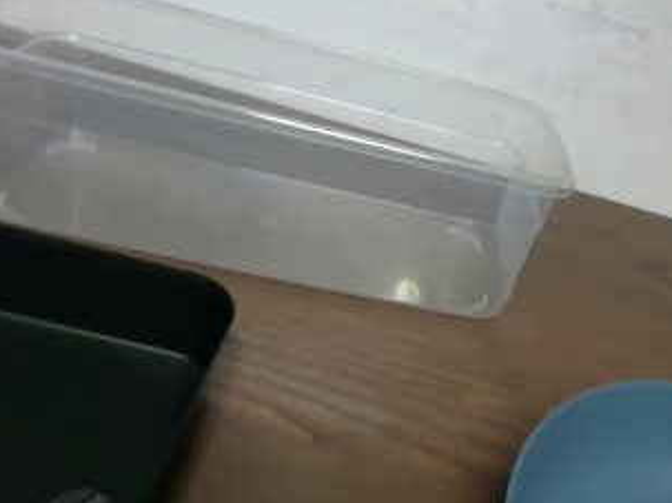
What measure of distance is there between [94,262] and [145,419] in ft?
0.239

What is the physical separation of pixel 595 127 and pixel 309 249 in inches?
11.99

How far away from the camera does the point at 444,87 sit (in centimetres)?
46.8

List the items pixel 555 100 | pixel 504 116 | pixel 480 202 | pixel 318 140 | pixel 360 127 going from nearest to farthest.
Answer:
pixel 318 140, pixel 480 202, pixel 504 116, pixel 360 127, pixel 555 100

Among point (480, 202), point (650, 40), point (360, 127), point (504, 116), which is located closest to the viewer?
point (480, 202)

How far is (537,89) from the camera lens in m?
0.575

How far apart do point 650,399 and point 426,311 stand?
0.486 feet

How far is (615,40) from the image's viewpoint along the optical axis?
0.541 meters

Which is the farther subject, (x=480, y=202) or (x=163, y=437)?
(x=480, y=202)

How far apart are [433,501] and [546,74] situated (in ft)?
1.265

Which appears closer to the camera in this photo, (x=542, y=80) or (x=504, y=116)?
(x=504, y=116)

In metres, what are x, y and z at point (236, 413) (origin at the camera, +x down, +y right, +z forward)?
(0.072, -0.042, 0.329)

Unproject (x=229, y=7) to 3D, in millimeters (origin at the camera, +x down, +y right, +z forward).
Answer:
(-194, -81, 601)

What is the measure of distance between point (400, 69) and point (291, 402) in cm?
24.7

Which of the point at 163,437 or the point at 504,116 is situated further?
the point at 504,116

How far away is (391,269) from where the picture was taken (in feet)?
1.338

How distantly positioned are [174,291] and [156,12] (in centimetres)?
24.8

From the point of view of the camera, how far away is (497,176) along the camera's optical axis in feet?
1.156

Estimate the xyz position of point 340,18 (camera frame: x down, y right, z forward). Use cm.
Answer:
(-18.5, 0.6, 58.5)

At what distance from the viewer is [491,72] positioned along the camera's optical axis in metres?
0.577

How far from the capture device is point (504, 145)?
1.465 feet

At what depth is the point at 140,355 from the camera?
0.346 m

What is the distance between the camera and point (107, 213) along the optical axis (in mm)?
411
